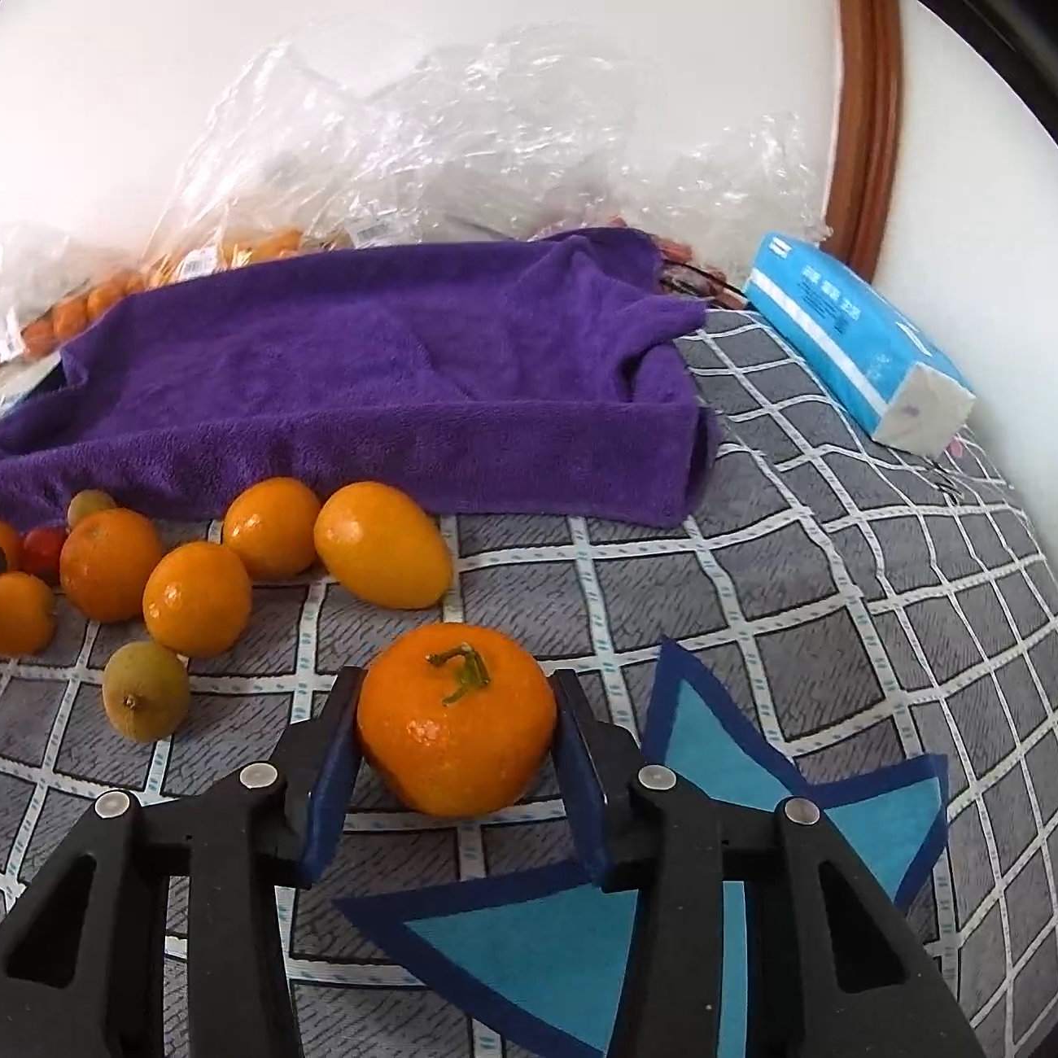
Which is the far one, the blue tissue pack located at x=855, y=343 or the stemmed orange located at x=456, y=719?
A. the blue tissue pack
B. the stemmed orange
A.

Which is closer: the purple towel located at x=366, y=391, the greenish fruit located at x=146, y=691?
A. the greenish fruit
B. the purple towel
A.

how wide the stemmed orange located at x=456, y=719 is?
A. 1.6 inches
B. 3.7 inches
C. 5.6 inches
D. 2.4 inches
A.

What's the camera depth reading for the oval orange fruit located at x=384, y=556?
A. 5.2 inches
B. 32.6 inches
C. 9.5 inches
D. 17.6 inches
A.

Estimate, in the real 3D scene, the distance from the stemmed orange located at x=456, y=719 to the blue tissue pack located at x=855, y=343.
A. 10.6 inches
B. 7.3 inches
A.

